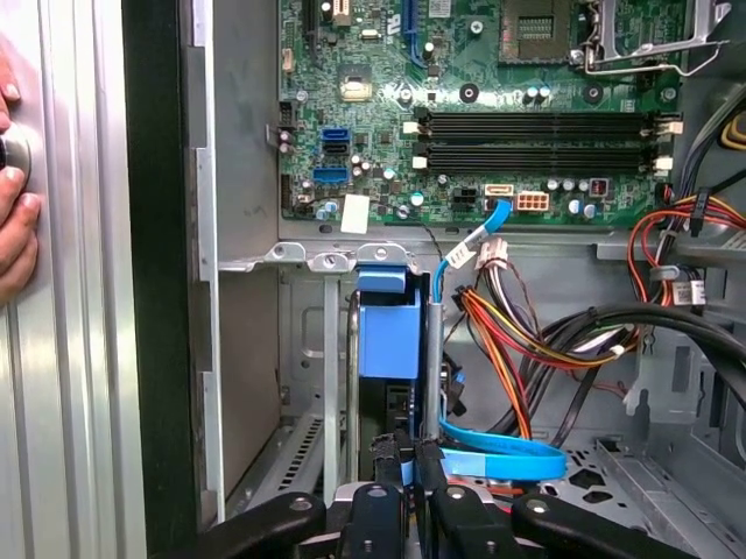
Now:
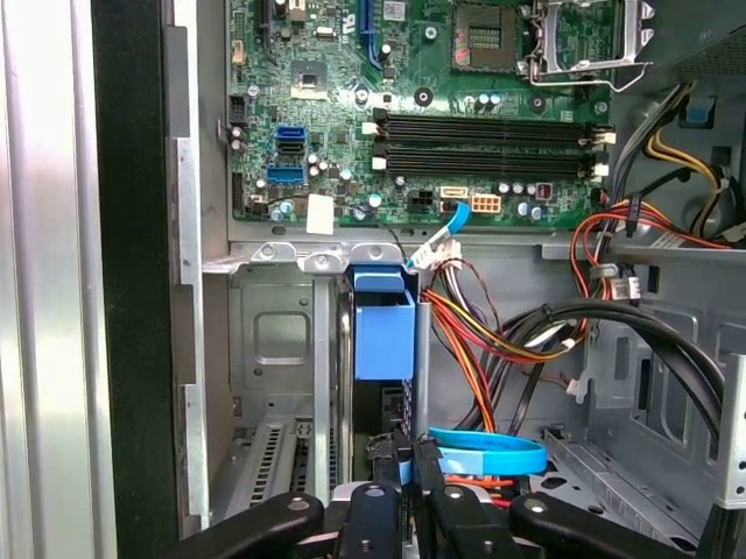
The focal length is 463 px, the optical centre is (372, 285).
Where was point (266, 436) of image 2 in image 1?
[308, 425]
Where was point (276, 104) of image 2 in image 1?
[323, 107]
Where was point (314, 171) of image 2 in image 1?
[356, 171]
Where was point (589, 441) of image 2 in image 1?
[648, 457]
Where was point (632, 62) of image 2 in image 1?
[703, 42]
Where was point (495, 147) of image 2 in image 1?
[546, 142]
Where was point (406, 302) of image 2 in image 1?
[413, 302]
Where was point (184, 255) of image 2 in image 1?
[202, 254]
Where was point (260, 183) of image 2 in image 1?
[306, 184]
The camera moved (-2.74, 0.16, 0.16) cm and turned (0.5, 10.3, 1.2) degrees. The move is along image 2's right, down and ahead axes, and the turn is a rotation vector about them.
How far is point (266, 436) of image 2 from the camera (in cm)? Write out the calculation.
In image 1: (308, 425)
Lens distortion: small
Corrected for the turn = (308, 425) rotated by (-0.5, -10.3, -1.2) degrees = (223, 438)
Parallax in x = 223 − 266 = -43 px
Pixels from centre = 223 − 372 = -149 px
Depth = (focal length × move right − pixels from centre × move ahead) / parallax = (463 × (-2.74) − (-149) × 0.16) / (-43) = (-1268.62 − (-23.84)) / (-43) = -1244.78 / (-43) = 28.9 cm
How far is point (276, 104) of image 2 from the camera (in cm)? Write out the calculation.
In image 1: (323, 107)
Lens distortion: small
Corrected for the turn = (323, 107) rotated by (-0.5, -10.3, -1.2) degrees = (233, 107)
Parallax in x = 233 − 276 = -43 px
Pixels from centre = 233 − 372 = -139 px
Depth = (focal length × move right − pixels from centre × move ahead) / parallax = (463 × (-2.74) − (-139) × 0.16) / (-43) = (-1268.62 − (-22.24)) / (-43) = -1246.38 / (-43) = 29.0 cm
